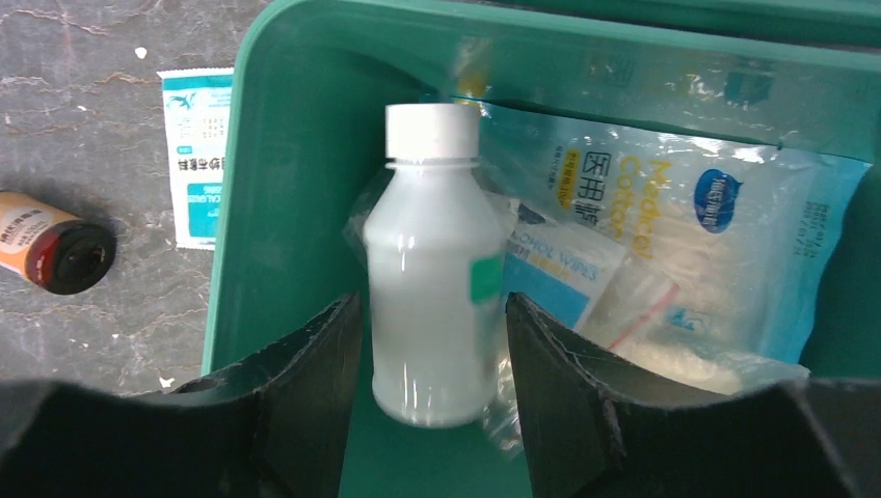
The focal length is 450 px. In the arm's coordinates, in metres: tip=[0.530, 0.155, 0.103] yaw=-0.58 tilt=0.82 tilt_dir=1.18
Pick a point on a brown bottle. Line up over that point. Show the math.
Brown bottle: pixel (56, 248)
Going straight down, the gripper lands at: (433, 300)
Offset right in the picture ≈ -0.225 m
Offset up in the picture ≈ 0.011 m
Picture right, in the arm's axes = (cos(yaw), sin(yaw)) = (cos(-0.58), sin(-0.58)) = (0.836, -0.548)
Picture up, in the arm's axes = (-sin(yaw), cos(yaw)) = (0.548, 0.836)
Move = offset right · picture right + offset up · picture up = -0.225 · (0.836, -0.548) + 0.011 · (0.548, 0.836) = (-0.182, 0.132) m
Goal = tip + move = (0.530, 0.155) + (-0.182, 0.132) = (0.348, 0.287) m
Length of the move = √((-0.182)² + 0.132²) = 0.225 m
Already lined up (within 0.02 m)? 0.225 ≥ 0.02, so no
